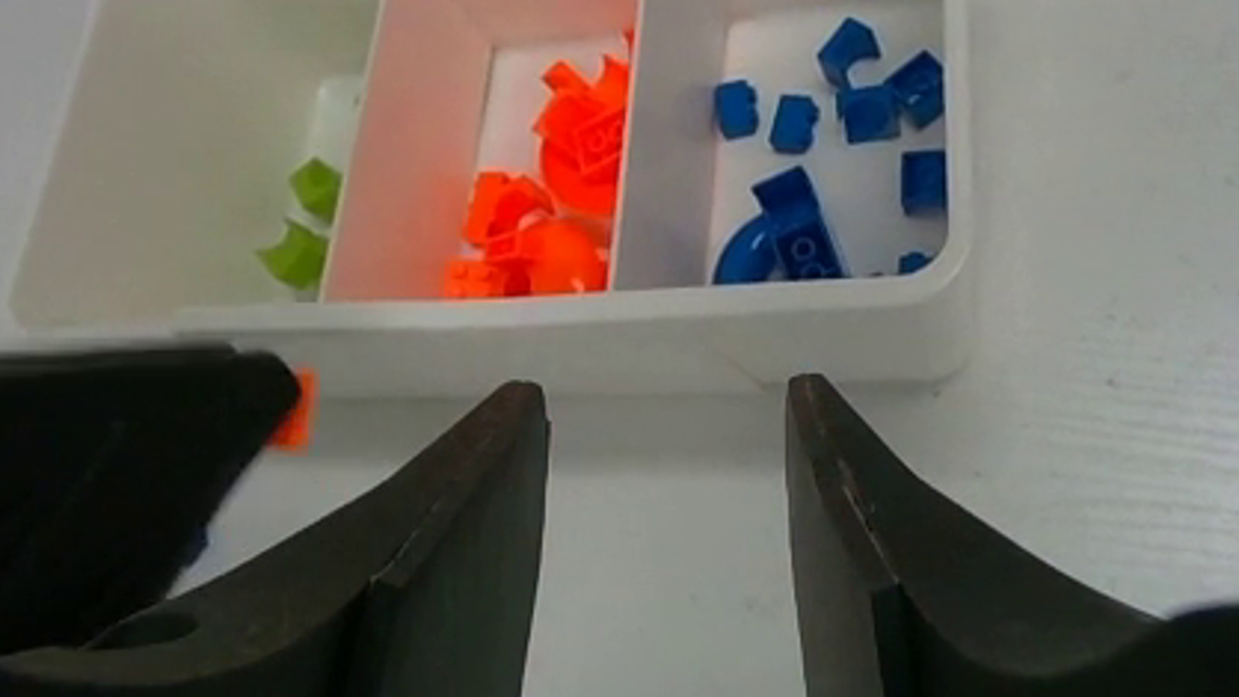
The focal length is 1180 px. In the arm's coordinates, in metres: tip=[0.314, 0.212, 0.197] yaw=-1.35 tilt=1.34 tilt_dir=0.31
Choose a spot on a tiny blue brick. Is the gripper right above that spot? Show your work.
Tiny blue brick: at (920, 185)
Where the gripper would land: (932, 609)
Error right in the picture ≈ 0.010 m
Error up in the picture ≈ 0.112 m
Picture right, in the arm's axes = (cos(yaw), sin(yaw)) = (cos(-1.35), sin(-1.35)) = (0.219, -0.976)
Picture up, in the arm's axes = (-sin(yaw), cos(yaw)) = (0.976, 0.219)
Move = error right × picture right + error up × picture up = 0.010 × (0.219, -0.976) + 0.112 × (0.976, 0.219) = (0.112, 0.015) m
Target = tip + move = (0.314, 0.212) + (0.112, 0.015) = (0.426, 0.227) m
Length of the move = √(0.112² + 0.015²) = 0.113 m
Lined up (within 0.02 m)? 0.113 ≥ 0.02, so no
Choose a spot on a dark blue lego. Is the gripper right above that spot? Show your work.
Dark blue lego: at (914, 81)
Where the gripper would land: (932, 609)
Error right in the picture ≈ 0.012 m
Error up in the picture ≈ 0.144 m
Picture right, in the arm's axes = (cos(yaw), sin(yaw)) = (cos(-1.35), sin(-1.35)) = (0.219, -0.976)
Picture up, in the arm's axes = (-sin(yaw), cos(yaw)) = (0.976, 0.219)
Move = error right × picture right + error up × picture up = 0.012 × (0.219, -0.976) + 0.144 × (0.976, 0.219) = (0.143, 0.020) m
Target = tip + move = (0.314, 0.212) + (0.143, 0.020) = (0.457, 0.232) m
Length of the move = √(0.143² + 0.020²) = 0.144 m
Lined up (within 0.02 m)? 0.144 ≥ 0.02, so no
